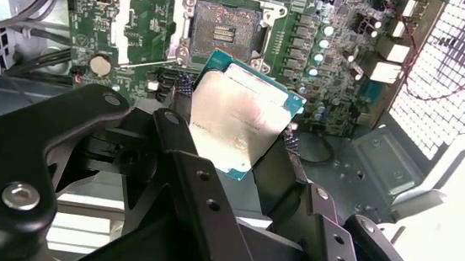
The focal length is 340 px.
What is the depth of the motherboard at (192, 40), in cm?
30.8
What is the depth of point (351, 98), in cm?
34.5
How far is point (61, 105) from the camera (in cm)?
9.0
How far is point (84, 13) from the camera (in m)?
0.302
